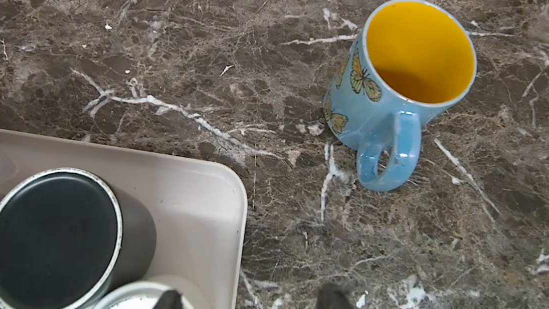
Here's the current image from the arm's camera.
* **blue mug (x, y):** column 411, row 65
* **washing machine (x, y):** Not in frame
